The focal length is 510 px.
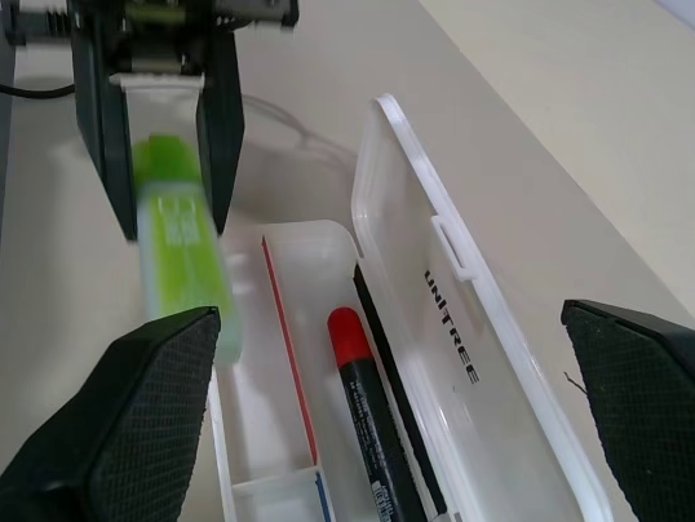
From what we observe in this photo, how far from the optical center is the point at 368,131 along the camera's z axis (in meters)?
0.239

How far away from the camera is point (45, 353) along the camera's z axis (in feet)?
0.769

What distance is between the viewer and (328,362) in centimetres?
25.9

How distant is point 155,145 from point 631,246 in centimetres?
33.2

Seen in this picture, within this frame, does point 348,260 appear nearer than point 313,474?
No

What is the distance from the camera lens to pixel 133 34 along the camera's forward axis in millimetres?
181

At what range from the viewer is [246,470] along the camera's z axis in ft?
0.729

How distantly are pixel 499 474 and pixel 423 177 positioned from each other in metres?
0.113

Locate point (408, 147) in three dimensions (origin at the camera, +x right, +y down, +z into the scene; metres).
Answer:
(0.024, -0.045, 0.202)

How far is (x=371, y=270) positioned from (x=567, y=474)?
0.161 meters

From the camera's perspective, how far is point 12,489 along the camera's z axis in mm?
54

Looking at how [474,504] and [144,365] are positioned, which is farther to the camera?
[474,504]

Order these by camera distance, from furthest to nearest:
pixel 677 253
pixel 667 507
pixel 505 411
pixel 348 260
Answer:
pixel 677 253 → pixel 348 260 → pixel 505 411 → pixel 667 507

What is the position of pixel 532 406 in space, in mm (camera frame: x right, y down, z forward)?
(51, 40, 138)

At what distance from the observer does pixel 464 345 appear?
0.194 m

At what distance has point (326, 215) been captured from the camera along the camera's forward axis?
33.6 cm

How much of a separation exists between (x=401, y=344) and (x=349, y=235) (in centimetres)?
7.7

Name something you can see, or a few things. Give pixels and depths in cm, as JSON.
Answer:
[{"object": "open pencil case", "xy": [397, 137], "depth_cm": 20.8}]
